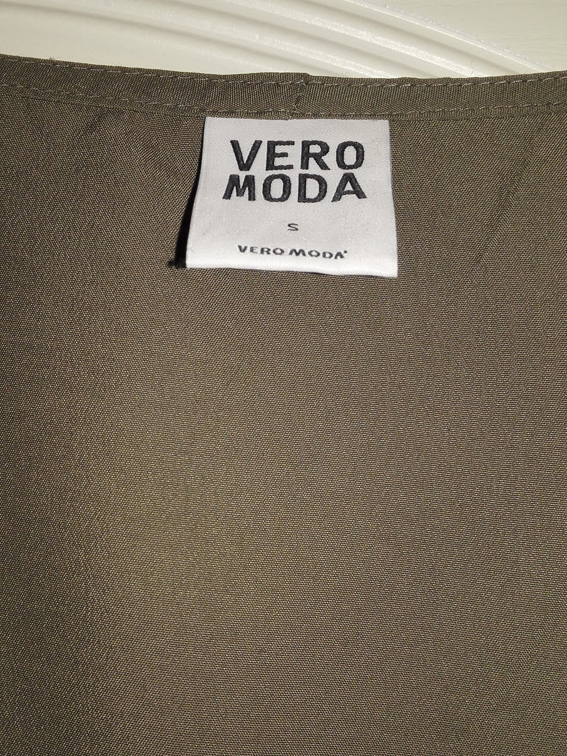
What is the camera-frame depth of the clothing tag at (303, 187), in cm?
17.7
